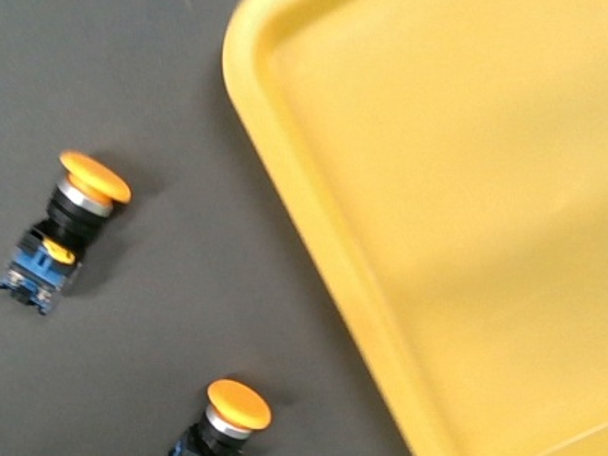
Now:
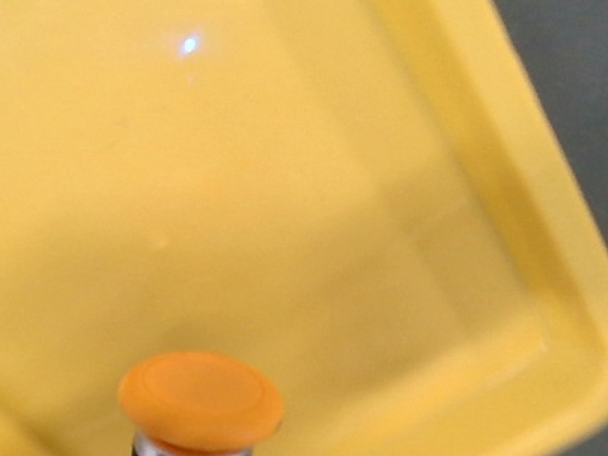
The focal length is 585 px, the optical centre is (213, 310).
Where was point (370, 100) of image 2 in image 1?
out of view
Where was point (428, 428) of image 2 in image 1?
out of view
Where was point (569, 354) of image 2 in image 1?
out of view
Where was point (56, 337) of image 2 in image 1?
[458, 269]
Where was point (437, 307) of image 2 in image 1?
out of view
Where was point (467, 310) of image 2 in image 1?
out of view
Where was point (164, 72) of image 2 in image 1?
[598, 88]
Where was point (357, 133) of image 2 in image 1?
out of view
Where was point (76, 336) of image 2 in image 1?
[473, 270]
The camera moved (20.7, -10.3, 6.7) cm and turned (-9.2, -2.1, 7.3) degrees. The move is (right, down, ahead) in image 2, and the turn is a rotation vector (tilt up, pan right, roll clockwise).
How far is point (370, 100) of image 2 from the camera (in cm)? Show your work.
In image 1: out of view, so can't triangulate
Depth by eye: about 20.6 cm
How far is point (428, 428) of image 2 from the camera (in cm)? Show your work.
In image 1: out of view, so can't triangulate
Depth by eye: about 26.3 cm
